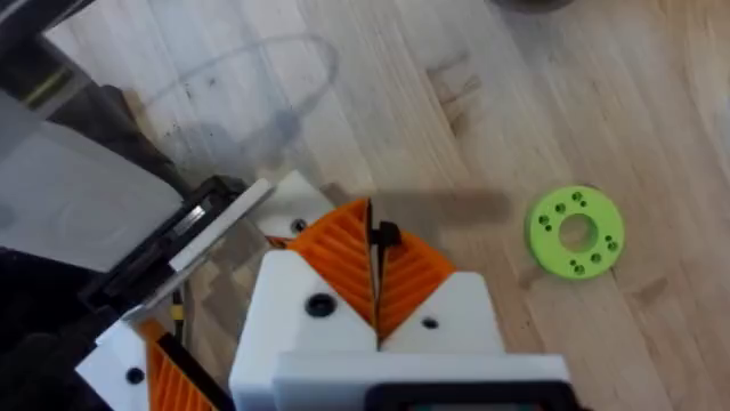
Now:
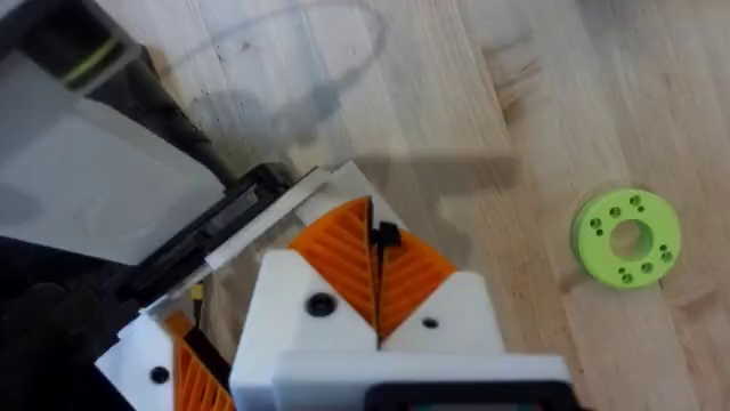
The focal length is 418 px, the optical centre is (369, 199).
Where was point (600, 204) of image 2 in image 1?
[546, 202]
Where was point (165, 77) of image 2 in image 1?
[140, 115]
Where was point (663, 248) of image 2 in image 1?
[608, 238]
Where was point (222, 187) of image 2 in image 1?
[180, 198]
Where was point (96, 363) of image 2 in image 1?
[77, 369]
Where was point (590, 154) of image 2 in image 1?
[533, 157]
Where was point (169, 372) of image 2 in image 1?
[143, 373]
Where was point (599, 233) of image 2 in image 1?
[548, 229]
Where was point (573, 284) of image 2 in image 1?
[531, 280]
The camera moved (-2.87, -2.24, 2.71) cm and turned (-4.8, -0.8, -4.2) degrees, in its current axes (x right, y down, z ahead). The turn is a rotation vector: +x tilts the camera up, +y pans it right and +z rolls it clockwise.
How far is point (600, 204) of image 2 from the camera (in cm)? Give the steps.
Match in image 1: (546, 202)
Lens distortion: small
Without the rotation = (546, 202) rotated by (4.8, 0.8, 4.2) degrees = (554, 180)
Shift in x = 554 − 600 = -46 px
Pixels from centre = 554 − 369 = 185 px
Depth = (focal length × move right − pixels from centre × move ahead) ÷ shift = (418 × (-2.87) − 185 × 2.71) ÷ (-46) = (-1199.66 − 501.35) ÷ (-46) = -1701.01 ÷ (-46) = 37.0 cm
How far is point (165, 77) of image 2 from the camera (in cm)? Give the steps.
Match in image 1: (140, 115)
Lens distortion: small
Without the rotation = (140, 115) rotated by (4.8, 0.8, 4.2) degrees = (151, 62)
Shift in y = 62 − 77 = -15 px
Pixels from centre = 62 − 199 = -137 px
Depth = (focal length × move down − pixels from centre × move ahead) ÷ shift = (418 × (-2.24) − (-137) × 2.71) ÷ (-15) = (-936.32 − (-371.27)) ÷ (-15) = -565.05 ÷ (-15) = 37.7 cm
